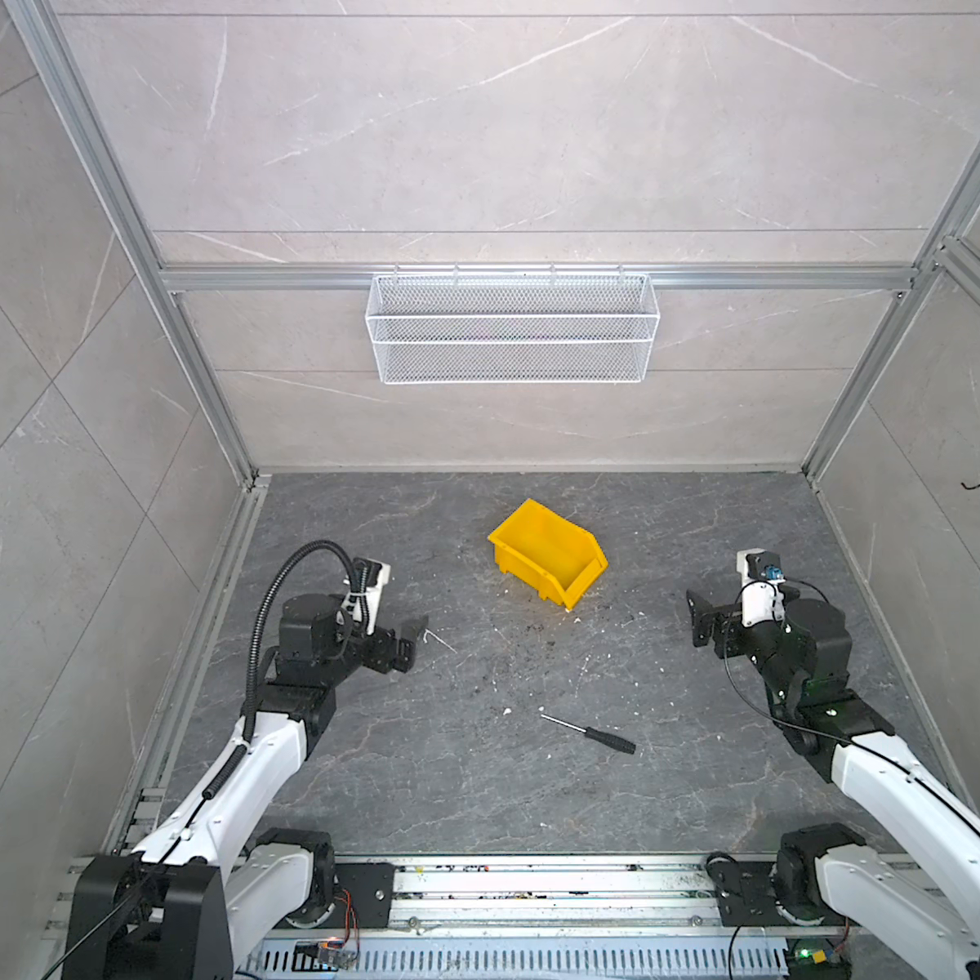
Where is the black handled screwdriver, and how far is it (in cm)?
(600, 737), 86.9 cm
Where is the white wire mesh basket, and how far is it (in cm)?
(406, 314), 94.2 cm
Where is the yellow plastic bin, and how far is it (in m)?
(537, 545), 1.093 m
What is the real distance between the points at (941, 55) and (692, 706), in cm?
91.8
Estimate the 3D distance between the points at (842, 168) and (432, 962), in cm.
117.6
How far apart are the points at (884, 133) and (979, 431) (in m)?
0.435
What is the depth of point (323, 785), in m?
0.835
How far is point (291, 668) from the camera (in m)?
0.655
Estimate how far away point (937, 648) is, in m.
0.942
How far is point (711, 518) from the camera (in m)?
1.162
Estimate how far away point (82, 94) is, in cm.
75.4
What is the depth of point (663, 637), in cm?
99.0
